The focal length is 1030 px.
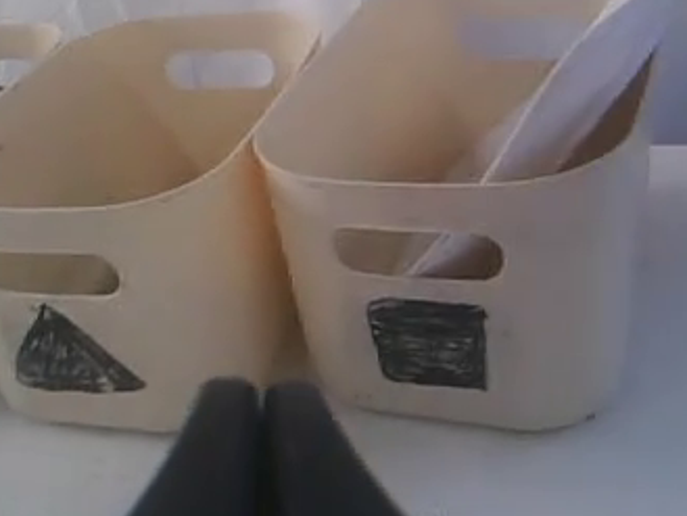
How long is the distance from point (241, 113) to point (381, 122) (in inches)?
4.72

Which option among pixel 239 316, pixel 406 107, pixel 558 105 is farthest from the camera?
pixel 406 107

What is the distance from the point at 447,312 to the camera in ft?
1.520

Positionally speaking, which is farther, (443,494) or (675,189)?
(675,189)

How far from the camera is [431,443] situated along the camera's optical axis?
514 millimetres

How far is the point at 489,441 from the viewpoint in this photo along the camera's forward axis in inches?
20.08

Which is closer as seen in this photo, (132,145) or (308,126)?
(308,126)

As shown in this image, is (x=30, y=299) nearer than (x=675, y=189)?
Yes

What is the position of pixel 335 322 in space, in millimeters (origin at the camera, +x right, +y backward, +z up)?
(-4, -496, -31)

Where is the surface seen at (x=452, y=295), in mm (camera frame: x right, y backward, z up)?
(47, -457, -16)

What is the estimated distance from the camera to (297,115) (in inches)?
20.17

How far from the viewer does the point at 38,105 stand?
607 mm

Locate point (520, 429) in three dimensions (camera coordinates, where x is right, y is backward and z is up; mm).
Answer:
(82, -504, -80)

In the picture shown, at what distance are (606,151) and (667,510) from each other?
0.156 m

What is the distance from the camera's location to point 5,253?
498 mm

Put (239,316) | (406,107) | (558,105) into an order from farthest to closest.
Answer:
(406,107), (239,316), (558,105)

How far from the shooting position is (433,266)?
44.9 centimetres

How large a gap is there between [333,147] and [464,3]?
14.3 cm

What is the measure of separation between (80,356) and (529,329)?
0.216 m

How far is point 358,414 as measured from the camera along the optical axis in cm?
53.7

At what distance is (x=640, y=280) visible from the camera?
0.609 metres

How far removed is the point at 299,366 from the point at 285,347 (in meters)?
0.018

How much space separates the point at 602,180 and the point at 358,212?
9.9 cm
